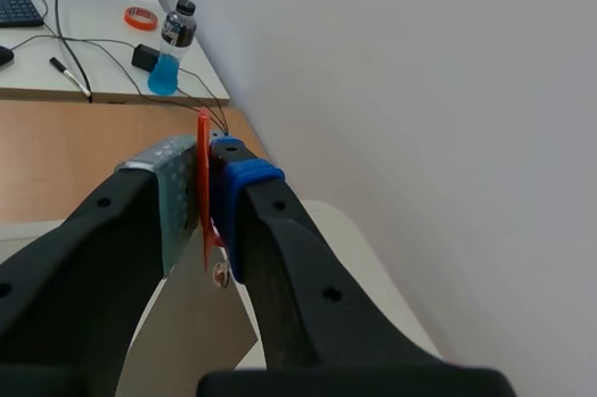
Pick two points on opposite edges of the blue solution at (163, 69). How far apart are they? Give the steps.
Real size ≈ 9.5 cm
Endpoints: (162, 95), (165, 54)
Apparent size = √((165 - 162)² + (95 - 54)²) = 41 px
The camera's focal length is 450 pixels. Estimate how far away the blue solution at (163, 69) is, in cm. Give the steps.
Distance from the camera = focal length · real size / apparent size = 450 · 9.5 / 41 = 104.3 cm
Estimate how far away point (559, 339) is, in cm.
52.1
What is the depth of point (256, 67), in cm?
105.9
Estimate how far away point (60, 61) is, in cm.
98.5
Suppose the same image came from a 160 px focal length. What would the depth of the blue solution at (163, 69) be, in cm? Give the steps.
Distance from the camera = focal length · real size / apparent size = 160 · 9.5 / 41 = 37.1 cm
